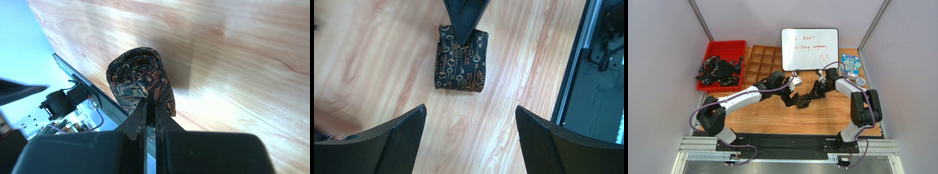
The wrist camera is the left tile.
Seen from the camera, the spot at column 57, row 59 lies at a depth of 75.1 cm.
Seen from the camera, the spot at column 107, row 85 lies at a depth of 41.0 cm.
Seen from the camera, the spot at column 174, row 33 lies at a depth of 16.0 cm.
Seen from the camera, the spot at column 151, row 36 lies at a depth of 18.7 cm.
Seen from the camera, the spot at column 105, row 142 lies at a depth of 3.3 cm.
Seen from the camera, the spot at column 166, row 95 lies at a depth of 15.4 cm.
